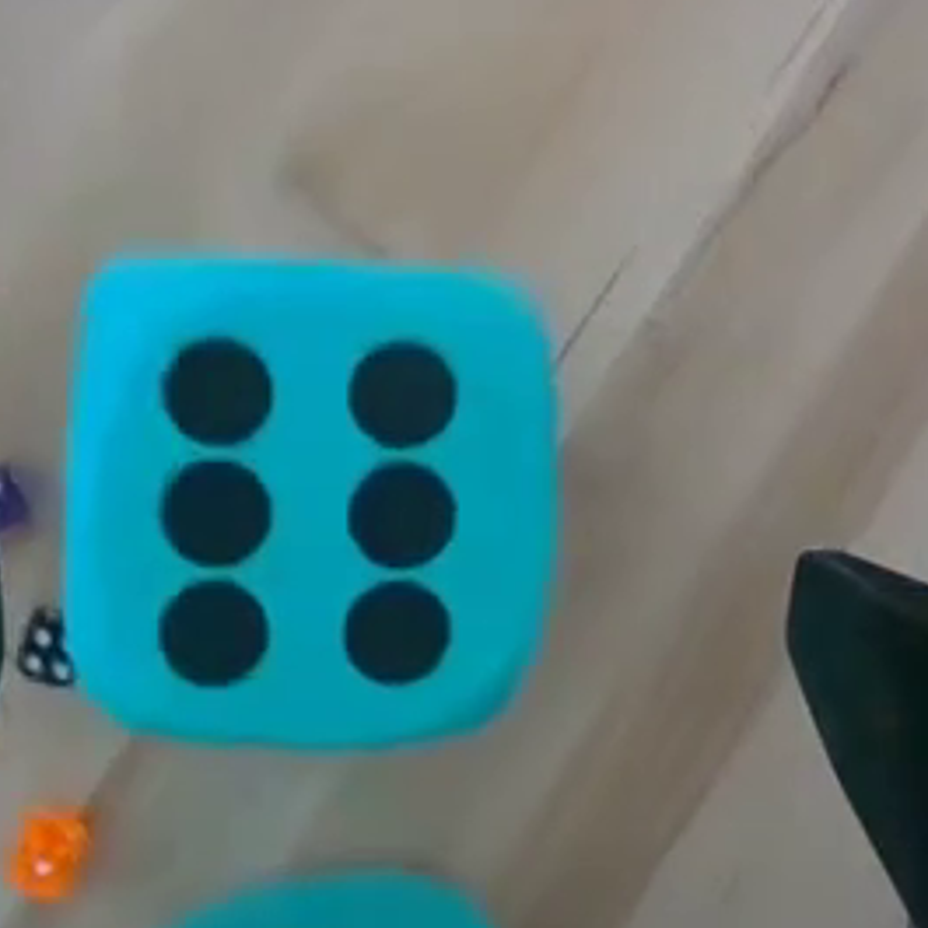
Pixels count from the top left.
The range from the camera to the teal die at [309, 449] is 17.8cm.
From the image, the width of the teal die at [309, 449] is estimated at 7.7cm.
